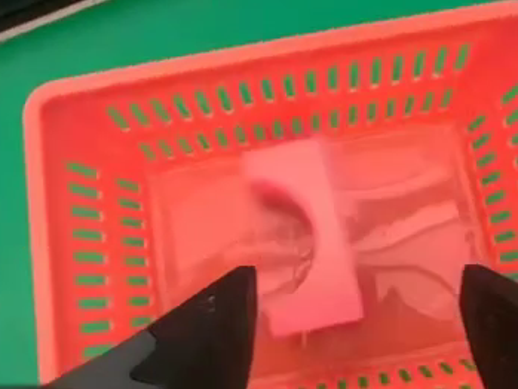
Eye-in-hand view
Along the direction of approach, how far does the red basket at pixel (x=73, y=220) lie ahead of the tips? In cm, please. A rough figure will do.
4
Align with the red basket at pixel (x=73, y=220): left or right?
left
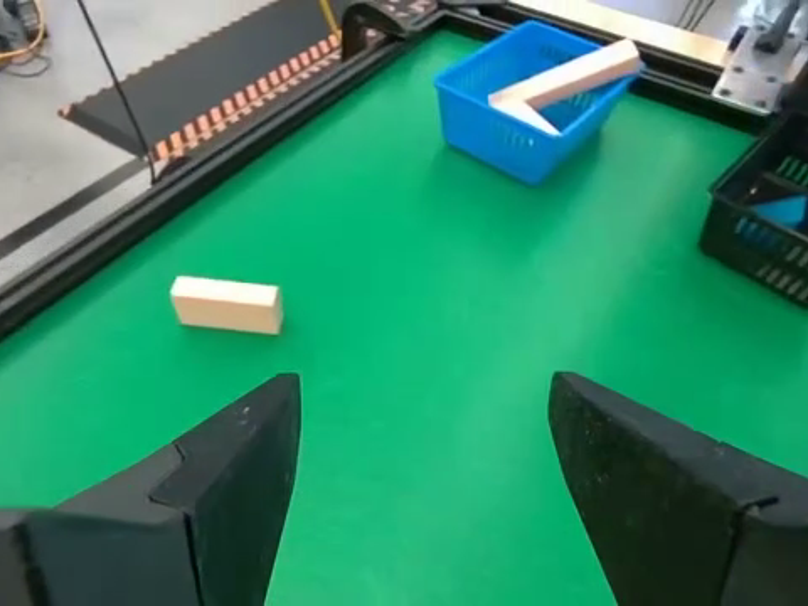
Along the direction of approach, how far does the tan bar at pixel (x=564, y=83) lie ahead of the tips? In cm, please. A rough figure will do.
38
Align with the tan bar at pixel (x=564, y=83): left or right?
right
